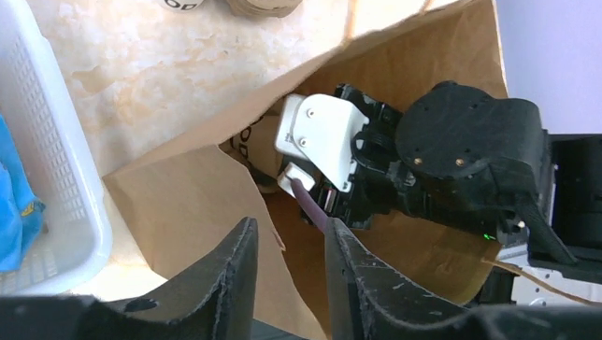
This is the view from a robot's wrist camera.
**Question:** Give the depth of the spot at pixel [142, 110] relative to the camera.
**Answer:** It's about 46.5 cm away.

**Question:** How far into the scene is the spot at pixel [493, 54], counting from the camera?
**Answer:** Looks like 31.3 cm.

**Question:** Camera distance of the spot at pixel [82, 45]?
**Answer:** About 44.0 cm.

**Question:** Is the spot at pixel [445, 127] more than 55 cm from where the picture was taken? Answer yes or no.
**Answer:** No.

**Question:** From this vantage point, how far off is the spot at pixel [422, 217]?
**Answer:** The depth is 29.7 cm.

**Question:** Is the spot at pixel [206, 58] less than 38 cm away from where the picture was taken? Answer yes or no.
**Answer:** No.

